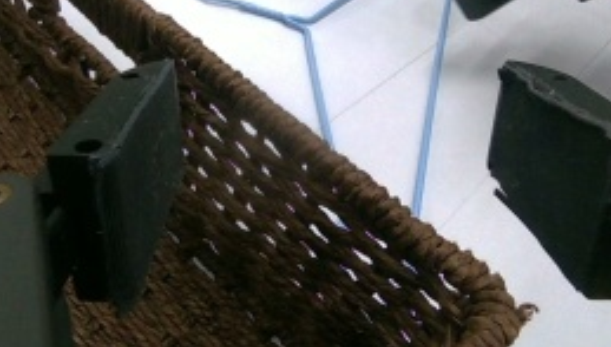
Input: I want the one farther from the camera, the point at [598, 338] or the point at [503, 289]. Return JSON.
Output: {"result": "point at [598, 338]"}
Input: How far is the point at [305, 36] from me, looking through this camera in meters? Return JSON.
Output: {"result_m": 0.356}
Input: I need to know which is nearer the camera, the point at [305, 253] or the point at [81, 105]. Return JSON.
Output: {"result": "point at [305, 253]"}
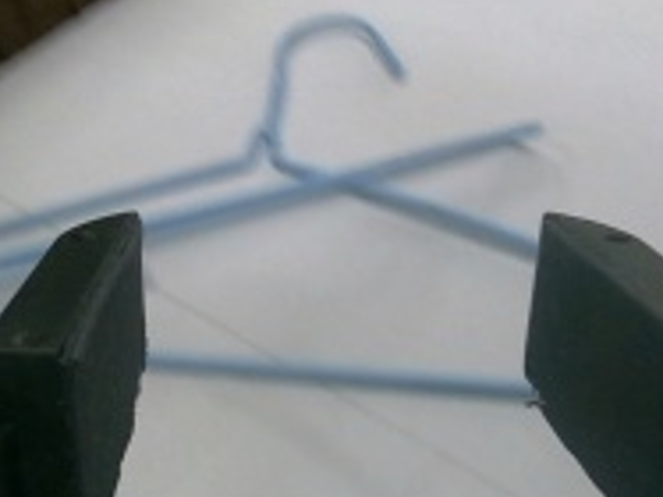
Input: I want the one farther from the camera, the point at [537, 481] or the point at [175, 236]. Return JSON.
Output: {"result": "point at [175, 236]"}
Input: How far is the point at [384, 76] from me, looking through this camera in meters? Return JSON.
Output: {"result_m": 0.344}
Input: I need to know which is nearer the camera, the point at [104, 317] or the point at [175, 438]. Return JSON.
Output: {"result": "point at [104, 317]"}
